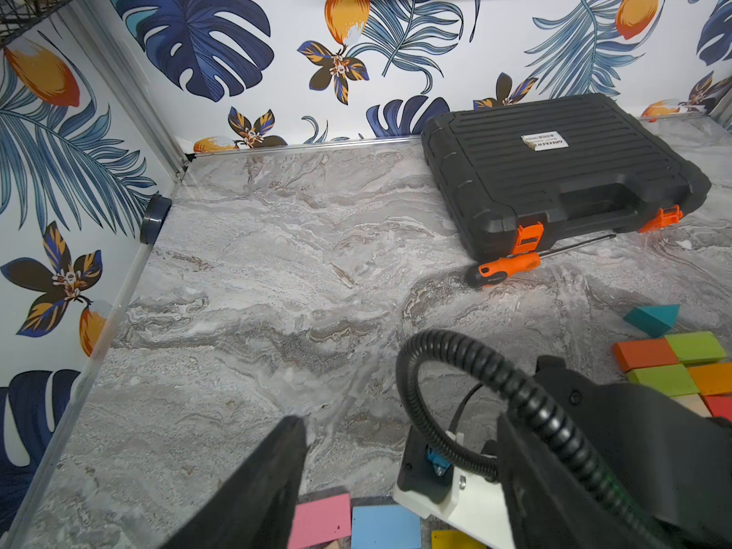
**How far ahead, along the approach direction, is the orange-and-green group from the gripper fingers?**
~195 mm.

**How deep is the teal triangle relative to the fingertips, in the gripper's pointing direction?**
~235 mm.

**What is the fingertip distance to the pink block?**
~256 mm.

